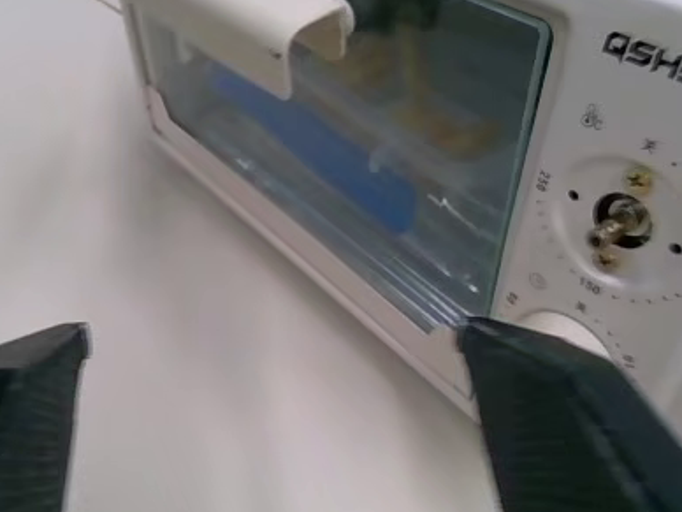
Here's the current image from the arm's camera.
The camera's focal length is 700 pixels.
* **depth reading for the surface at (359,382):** 30.8 cm
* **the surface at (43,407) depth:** 7.6 cm
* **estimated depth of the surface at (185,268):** 36.1 cm
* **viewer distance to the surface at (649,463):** 6.6 cm
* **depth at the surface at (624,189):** 18.8 cm
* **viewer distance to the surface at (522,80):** 20.0 cm
